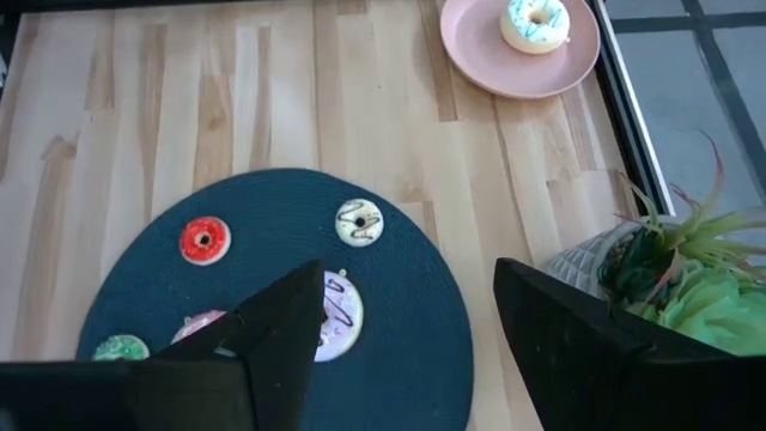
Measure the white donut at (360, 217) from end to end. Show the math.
Real span ≈ 4.9 cm
Edges: (335, 222), (383, 222)
Span in pixels = 383 - 335 = 48 px
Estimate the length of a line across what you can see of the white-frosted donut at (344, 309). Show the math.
Real span ≈ 7.0 cm
Edges: (336, 357), (345, 280)
Span in pixels = sqrt((345 - 336)^2 + (357 - 280)^2) = 78 px
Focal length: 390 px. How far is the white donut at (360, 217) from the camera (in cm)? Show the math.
Depth = focal length * real span / span in pixels = 390 * 4.9 / 48 = 39.8 cm
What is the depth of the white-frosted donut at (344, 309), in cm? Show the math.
Depth = focal length * real span / span in pixels = 390 * 7.0 / 78 = 35.0 cm
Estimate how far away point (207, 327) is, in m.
0.068
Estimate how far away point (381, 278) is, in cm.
39.7
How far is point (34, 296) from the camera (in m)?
0.388
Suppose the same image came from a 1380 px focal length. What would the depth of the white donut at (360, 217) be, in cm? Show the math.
Depth = focal length * real span / span in pixels = 1380 * 4.9 / 48 = 140.9 cm
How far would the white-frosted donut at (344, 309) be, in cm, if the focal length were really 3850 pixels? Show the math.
Depth = focal length * real span / span in pixels = 3850 * 7.0 / 78 = 345.5 cm
